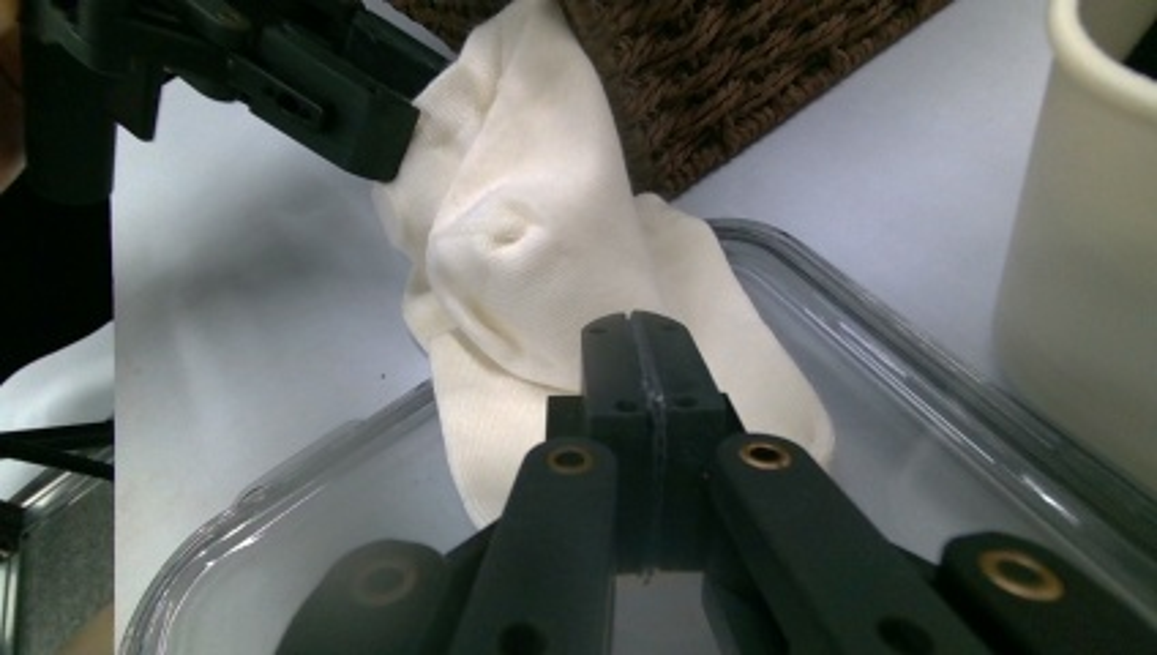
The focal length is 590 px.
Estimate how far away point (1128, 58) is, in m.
0.091
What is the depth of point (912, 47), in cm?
19.3
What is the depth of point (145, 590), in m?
0.164
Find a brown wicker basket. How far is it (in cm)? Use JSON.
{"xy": [713, 66], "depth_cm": 16.4}
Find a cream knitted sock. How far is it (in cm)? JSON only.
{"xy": [541, 249], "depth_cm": 11.1}
